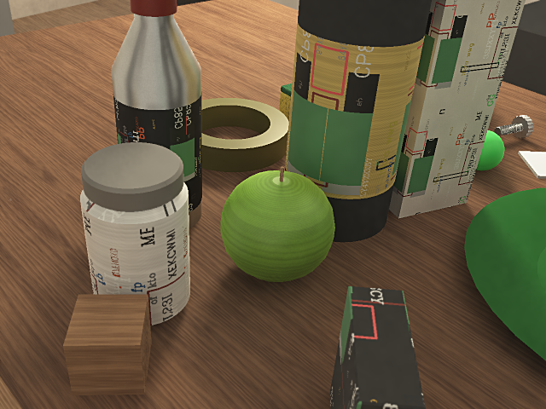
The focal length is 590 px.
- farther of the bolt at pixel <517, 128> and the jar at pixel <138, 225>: bolt
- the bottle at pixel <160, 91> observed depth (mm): 389
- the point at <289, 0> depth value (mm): 4004
